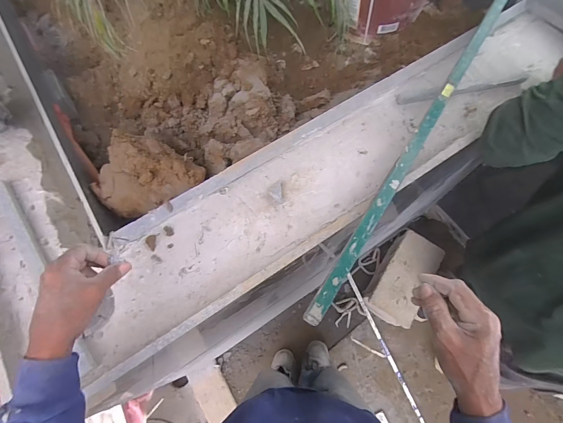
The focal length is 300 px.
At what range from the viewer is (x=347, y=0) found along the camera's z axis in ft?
2.43

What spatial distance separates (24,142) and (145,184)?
0.32m

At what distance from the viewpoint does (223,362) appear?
1313 millimetres

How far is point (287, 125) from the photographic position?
0.71 meters

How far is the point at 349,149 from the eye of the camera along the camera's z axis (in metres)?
0.62

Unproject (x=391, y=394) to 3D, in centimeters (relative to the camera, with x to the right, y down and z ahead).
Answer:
(45.8, 76.0, 123.0)

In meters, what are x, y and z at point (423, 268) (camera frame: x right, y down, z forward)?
(0.611, 0.244, 1.278)

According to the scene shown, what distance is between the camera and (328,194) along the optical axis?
0.59 meters

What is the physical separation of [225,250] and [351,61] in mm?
644

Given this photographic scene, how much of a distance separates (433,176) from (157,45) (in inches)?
46.48

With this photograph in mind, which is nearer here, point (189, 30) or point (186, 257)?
point (186, 257)

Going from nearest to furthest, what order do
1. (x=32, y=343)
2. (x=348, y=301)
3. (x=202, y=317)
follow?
(x=32, y=343) < (x=202, y=317) < (x=348, y=301)

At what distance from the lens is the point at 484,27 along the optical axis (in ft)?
1.94

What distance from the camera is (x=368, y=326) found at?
4.297 feet

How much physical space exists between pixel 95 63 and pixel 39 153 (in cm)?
36.2

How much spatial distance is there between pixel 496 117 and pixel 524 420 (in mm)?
1368

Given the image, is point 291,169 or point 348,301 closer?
point 291,169

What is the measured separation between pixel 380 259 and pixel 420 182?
1.322 feet

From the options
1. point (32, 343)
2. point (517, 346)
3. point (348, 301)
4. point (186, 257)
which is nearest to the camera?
point (32, 343)

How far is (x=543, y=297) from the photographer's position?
614 millimetres

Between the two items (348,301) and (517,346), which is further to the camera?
(348,301)

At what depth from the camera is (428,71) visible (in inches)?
26.31

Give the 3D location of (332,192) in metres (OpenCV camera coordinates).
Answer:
(0.102, -0.038, 0.591)
